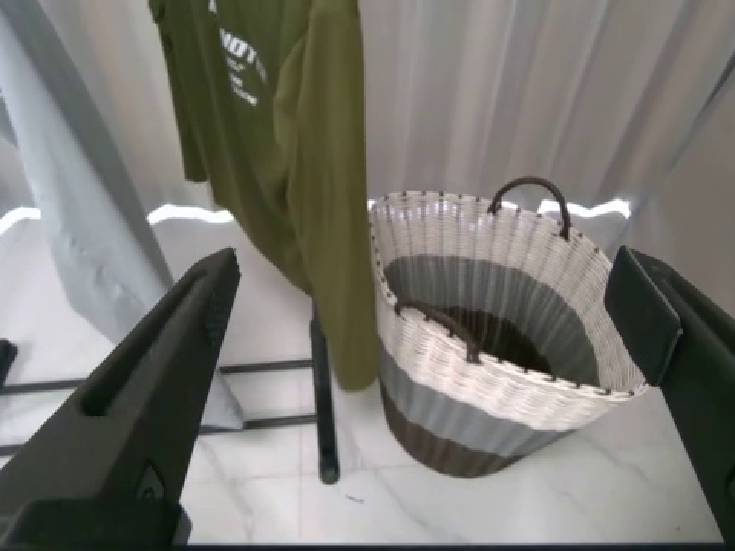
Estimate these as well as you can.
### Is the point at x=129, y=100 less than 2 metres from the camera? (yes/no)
yes

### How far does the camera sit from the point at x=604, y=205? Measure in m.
1.7 metres

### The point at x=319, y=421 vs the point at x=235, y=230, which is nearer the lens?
the point at x=319, y=421

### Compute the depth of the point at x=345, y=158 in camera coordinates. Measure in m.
0.5 metres

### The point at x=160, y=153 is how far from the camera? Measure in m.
1.4 metres

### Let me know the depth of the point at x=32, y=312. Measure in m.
1.3 metres

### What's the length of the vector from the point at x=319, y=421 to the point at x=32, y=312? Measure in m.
0.8 metres

